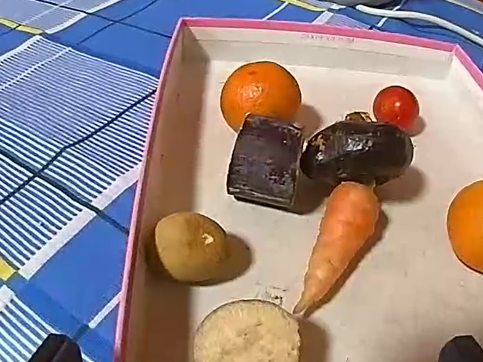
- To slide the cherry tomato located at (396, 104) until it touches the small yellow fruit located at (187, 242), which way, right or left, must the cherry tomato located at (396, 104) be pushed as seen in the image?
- Left
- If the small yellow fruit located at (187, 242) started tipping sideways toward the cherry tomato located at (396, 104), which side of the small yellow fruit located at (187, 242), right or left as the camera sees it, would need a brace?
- Right
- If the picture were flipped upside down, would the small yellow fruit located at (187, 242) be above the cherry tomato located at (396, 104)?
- Yes
